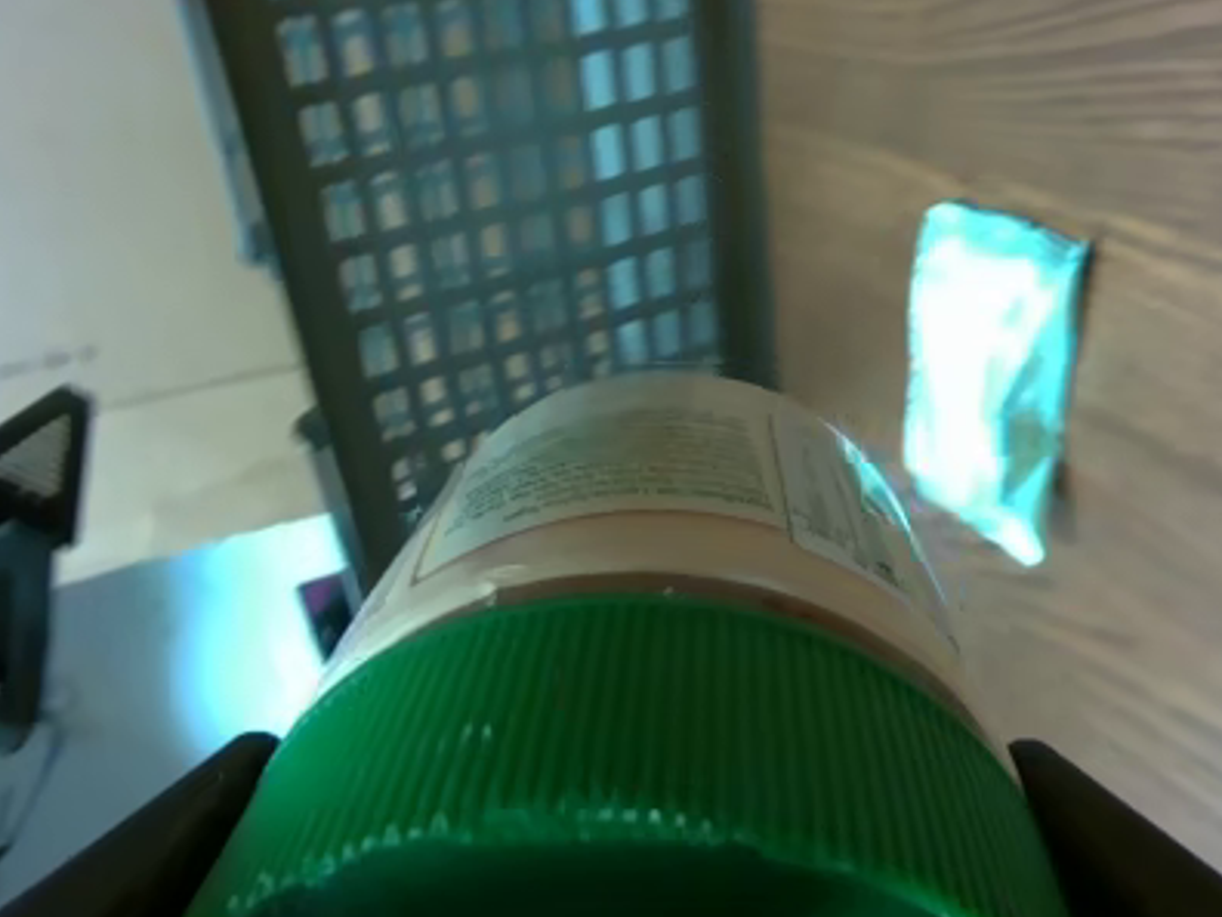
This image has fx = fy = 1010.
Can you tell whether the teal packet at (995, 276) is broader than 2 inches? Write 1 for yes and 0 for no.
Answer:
1
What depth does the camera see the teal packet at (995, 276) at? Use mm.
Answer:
375
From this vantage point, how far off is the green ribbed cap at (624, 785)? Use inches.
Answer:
2.3
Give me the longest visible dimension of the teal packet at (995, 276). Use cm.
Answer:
12.5
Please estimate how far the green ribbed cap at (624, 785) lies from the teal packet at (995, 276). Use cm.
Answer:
35.0
